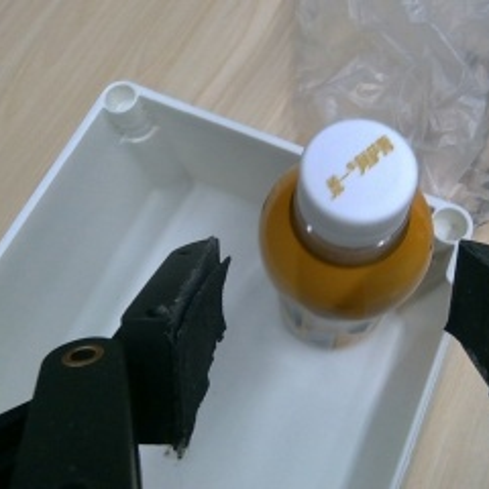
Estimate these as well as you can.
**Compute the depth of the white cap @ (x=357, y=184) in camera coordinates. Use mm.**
around 106 millimeters

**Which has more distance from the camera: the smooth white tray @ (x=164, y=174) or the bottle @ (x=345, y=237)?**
the smooth white tray

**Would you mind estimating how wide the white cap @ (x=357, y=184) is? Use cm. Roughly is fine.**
around 3 centimeters

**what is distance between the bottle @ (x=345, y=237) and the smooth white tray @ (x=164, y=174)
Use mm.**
around 196 millimeters

